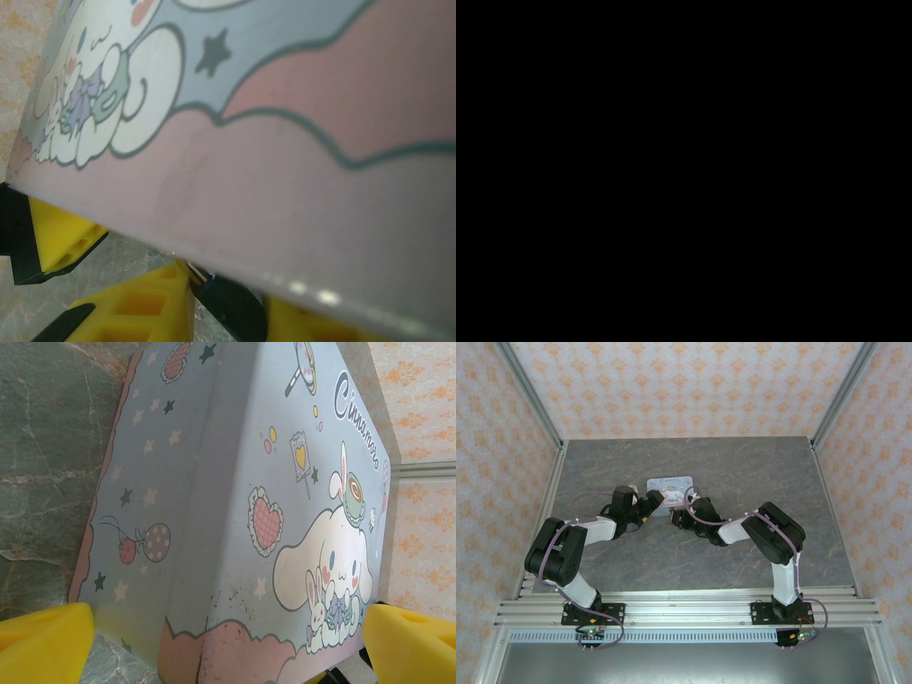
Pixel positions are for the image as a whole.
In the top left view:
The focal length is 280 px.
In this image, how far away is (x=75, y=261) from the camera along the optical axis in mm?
166

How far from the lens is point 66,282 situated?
247 millimetres

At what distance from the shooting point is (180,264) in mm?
84

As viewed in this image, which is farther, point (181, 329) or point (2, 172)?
point (2, 172)

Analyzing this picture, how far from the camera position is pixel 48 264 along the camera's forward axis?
15.0cm

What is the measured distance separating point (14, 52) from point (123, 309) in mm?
597

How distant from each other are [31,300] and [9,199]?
209 mm

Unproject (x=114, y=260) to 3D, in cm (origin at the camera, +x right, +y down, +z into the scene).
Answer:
(-8.1, 6.4, 19.3)

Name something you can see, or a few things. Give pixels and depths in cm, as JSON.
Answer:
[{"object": "padlock", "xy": [227, 305], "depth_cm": 8.2}]

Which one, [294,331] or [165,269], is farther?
[165,269]

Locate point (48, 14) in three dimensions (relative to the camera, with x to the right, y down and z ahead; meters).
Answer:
(-0.338, -0.287, 0.513)

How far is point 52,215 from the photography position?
0.519 ft

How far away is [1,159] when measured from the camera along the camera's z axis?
1.585ft

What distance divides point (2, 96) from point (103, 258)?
1.470 feet

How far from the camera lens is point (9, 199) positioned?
16.4cm

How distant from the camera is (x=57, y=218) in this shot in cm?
15.7

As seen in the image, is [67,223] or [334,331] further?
[67,223]

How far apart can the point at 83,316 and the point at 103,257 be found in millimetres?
163
